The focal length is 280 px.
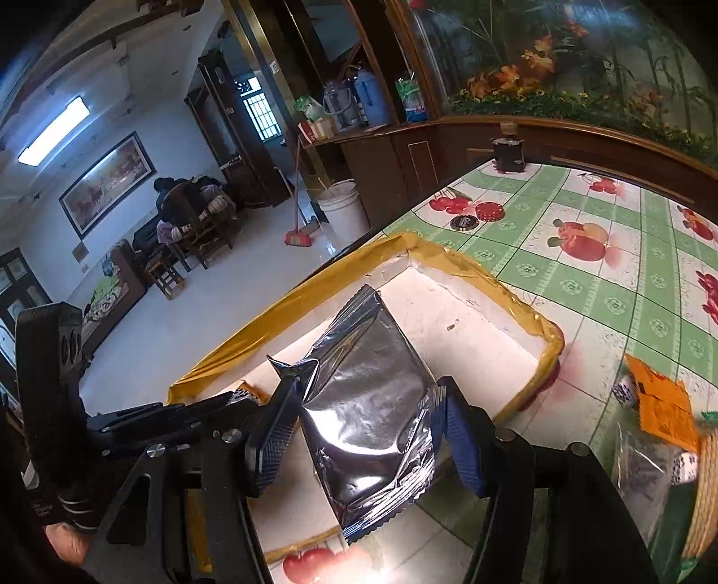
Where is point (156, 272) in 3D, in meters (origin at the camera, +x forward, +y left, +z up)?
(2.589, 2.503, 0.438)

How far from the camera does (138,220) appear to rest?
3.180m

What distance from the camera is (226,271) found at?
2.436 m

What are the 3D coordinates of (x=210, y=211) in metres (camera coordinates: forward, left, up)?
(2.582, 1.733, 1.084)

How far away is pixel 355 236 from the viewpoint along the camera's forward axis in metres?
1.932

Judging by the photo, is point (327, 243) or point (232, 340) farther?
point (327, 243)

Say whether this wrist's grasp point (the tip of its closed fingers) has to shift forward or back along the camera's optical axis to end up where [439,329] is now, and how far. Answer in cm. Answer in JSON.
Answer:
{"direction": "forward", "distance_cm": 9.2}

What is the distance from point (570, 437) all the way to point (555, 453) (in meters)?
0.099

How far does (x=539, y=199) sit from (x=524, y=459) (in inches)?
14.88

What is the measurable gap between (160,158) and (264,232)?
9.038ft

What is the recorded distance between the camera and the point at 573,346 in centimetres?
16.6

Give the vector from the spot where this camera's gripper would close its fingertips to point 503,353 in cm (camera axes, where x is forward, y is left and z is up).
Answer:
(5.5, -10.0, 0.4)

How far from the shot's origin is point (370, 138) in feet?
4.079

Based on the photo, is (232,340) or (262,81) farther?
(262,81)

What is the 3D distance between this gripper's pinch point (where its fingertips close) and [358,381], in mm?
18

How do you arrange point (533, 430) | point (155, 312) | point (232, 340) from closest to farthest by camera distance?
point (533, 430) < point (232, 340) < point (155, 312)

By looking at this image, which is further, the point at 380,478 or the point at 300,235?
the point at 300,235

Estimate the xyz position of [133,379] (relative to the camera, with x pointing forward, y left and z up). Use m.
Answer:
(1.769, 2.096, -0.631)

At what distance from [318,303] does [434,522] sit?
207 mm

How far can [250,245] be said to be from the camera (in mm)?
2696

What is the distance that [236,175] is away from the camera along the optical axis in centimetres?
352.2

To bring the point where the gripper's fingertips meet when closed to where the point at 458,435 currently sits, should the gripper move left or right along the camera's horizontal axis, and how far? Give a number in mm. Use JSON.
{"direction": "right", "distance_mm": 30}

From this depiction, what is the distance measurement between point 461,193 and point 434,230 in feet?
0.362

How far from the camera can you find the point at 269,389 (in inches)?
9.19

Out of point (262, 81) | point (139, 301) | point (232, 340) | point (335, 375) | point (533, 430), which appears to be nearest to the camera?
point (335, 375)

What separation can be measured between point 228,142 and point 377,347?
4893mm

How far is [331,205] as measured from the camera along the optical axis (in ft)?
5.824
